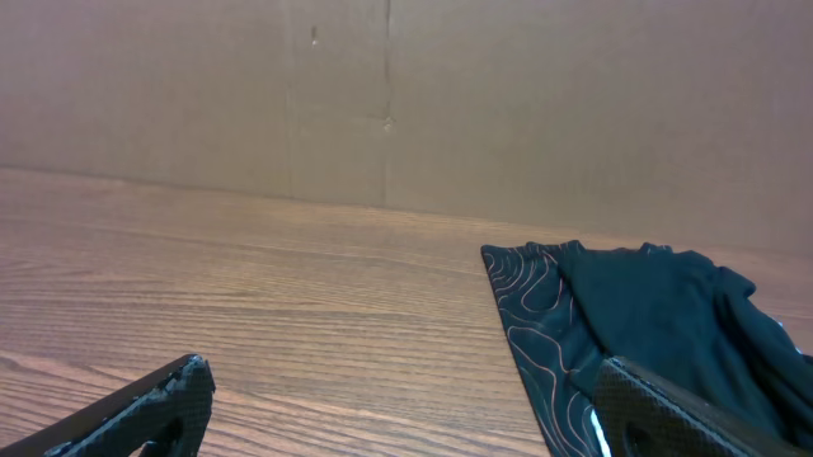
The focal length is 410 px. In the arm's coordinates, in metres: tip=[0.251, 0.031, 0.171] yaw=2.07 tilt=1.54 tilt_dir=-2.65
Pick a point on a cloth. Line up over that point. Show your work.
Cloth: at (539, 321)
Spot straight below the gripper: below the image
Offset right in the image ≈ 0.144 m
Offset up in the image ≈ 0.252 m
Image right, in the arm's axes = (cos(yaw), sin(yaw)) = (cos(2.07), sin(2.07)) = (-0.479, 0.878)
Image up, in the arm's axes = (-sin(yaw), cos(yaw)) = (-0.878, -0.479)
Move = offset right × image right + offset up × image up = 0.144 × (-0.479, 0.878) + 0.252 × (-0.878, -0.479) = (-0.290, 0.006) m
Goal = tip + move = (0.251, 0.031) + (-0.290, 0.006) = (-0.039, 0.037) m
Distance to move = √((-0.290)² + 0.006²) = 0.290 m
Already lined up (within 0.02 m)? 0.290 ≥ 0.02, so no
